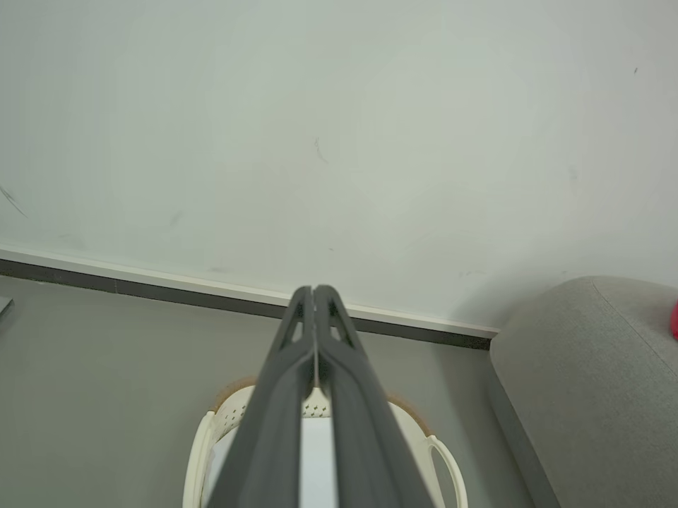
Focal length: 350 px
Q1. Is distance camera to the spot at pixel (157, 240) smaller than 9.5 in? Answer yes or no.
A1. No

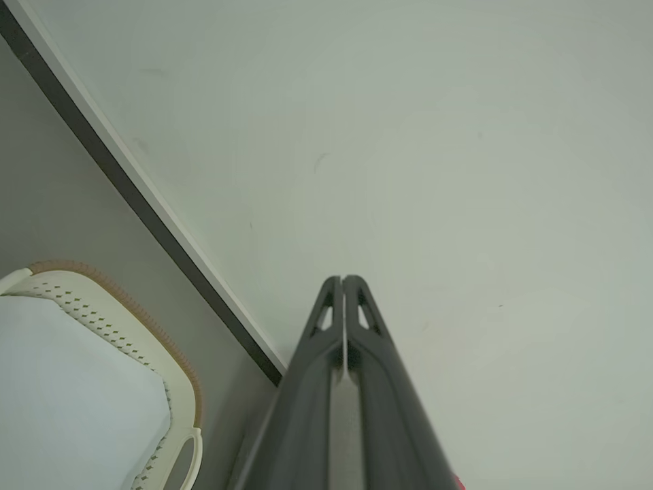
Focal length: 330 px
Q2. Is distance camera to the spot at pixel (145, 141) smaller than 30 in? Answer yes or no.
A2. Yes

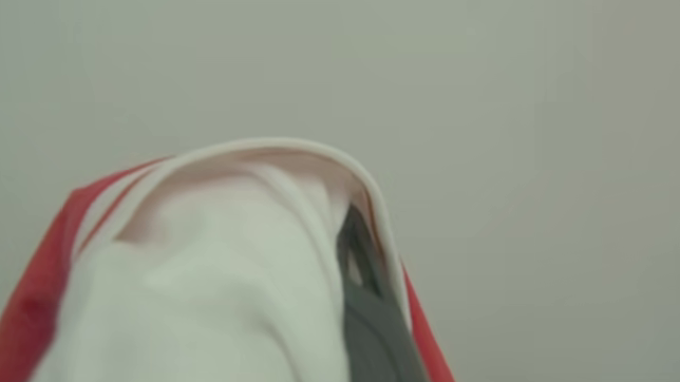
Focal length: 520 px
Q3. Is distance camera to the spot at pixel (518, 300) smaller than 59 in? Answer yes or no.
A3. Yes

